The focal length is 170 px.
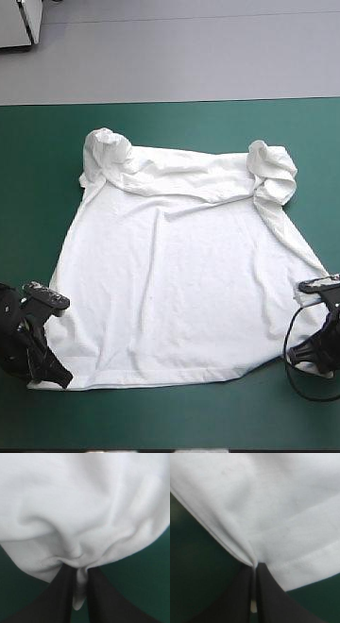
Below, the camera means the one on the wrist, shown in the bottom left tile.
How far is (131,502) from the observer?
0.10 metres

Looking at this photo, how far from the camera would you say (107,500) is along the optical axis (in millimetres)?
100

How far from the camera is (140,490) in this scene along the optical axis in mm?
101

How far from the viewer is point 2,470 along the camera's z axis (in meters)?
0.10

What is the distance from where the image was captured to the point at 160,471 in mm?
97

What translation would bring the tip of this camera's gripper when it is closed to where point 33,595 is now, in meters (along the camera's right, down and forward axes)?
(-0.036, 0.018, 0.012)

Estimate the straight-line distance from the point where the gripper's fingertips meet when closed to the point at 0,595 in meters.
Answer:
0.07

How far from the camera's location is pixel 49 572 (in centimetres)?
12.1

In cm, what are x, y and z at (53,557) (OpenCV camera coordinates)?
(-2.1, 1.3, 11.6)

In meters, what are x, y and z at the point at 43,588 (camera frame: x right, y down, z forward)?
(-0.031, 0.037, 0.132)

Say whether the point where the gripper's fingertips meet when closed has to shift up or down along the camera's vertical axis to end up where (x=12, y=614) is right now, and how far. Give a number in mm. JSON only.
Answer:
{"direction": "down", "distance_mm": 37}

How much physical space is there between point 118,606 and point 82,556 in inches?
1.79

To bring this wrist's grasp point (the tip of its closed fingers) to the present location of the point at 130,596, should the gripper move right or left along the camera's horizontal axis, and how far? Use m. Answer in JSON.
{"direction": "right", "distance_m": 0.035}

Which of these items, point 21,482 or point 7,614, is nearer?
point 21,482

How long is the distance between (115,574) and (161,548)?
0.108 ft

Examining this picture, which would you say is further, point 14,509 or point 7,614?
point 7,614

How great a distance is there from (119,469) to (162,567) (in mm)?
65

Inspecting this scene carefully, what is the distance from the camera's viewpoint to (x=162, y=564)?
111mm

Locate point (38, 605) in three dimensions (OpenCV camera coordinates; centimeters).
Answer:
(-1.9, 2.7, 7.1)

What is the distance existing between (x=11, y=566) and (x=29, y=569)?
0.056 feet

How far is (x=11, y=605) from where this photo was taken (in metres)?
0.14

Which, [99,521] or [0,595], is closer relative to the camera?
[99,521]

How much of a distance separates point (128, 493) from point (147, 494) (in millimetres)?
11

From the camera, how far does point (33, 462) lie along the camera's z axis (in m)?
0.09
